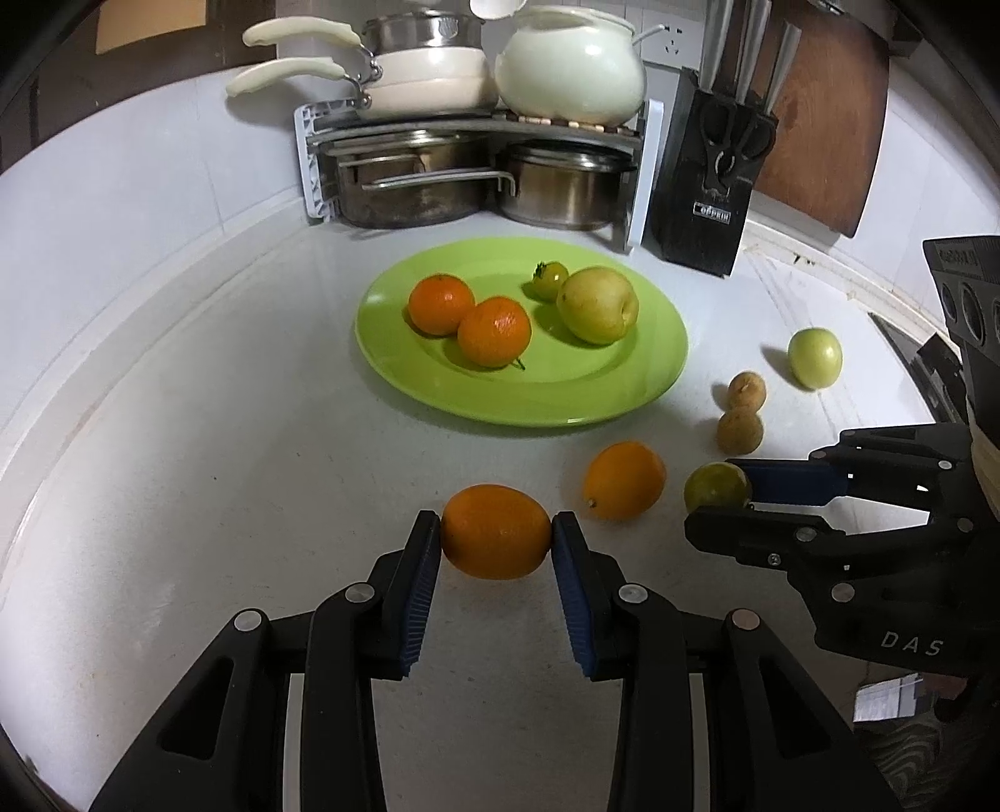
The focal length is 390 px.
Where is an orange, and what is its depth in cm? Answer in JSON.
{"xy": [494, 531], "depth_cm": 11.0}
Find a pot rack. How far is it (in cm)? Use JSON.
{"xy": [320, 122], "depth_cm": 32.5}
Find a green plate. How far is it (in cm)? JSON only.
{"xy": [570, 381], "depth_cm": 21.1}
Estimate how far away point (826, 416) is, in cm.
21.5
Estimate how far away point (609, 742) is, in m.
0.100
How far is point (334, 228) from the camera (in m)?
0.409
